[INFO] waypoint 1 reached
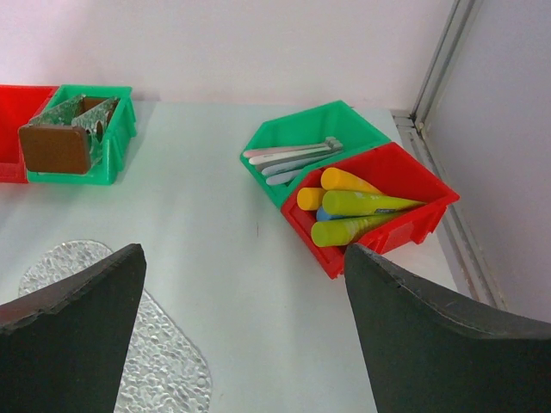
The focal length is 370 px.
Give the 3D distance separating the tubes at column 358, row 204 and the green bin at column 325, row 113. 8.6 in
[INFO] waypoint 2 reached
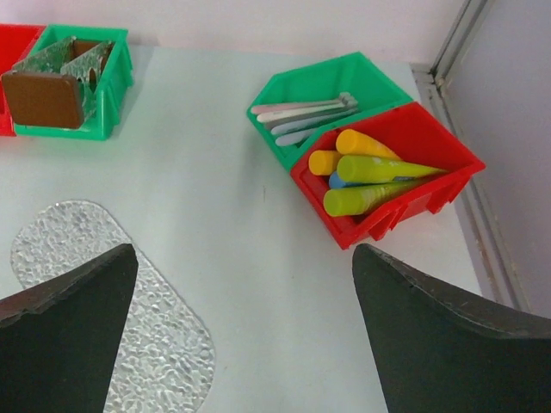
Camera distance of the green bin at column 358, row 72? 21.6 in
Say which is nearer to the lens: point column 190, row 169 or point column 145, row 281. point column 145, row 281
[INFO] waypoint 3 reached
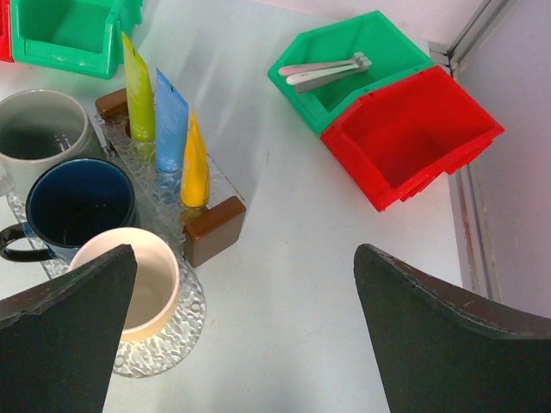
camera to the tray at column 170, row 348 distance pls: 13.3 in
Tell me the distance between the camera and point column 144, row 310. 13.2 in
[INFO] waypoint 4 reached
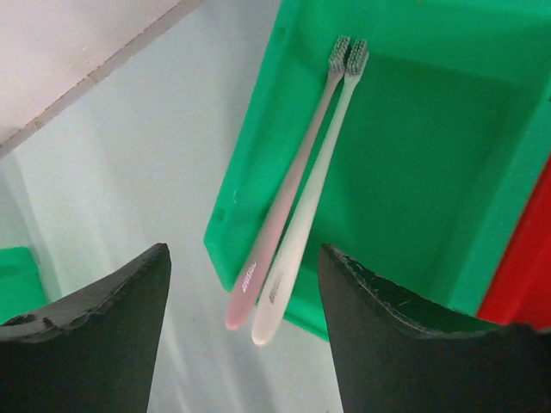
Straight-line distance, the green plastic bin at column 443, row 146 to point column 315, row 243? 3.7 in
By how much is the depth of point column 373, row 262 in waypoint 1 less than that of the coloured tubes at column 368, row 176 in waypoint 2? 10.9 in
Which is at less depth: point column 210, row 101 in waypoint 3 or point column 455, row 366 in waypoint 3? point column 455, row 366 in waypoint 3
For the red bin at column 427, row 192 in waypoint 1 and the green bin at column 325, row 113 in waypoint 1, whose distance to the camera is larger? the green bin
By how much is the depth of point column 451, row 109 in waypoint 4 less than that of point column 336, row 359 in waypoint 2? 5.9 in
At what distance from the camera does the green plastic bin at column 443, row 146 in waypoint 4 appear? 8.6 in
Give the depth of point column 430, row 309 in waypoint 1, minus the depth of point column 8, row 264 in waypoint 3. -10.0 in
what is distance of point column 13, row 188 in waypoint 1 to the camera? 20.8 in
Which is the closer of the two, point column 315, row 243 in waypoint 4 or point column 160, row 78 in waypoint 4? point column 315, row 243 in waypoint 4
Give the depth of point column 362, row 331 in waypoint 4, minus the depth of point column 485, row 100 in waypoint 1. -18.8 in
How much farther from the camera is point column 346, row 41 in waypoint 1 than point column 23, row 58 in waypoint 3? 9.1 in
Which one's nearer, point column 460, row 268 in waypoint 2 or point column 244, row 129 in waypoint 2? point column 460, row 268 in waypoint 2
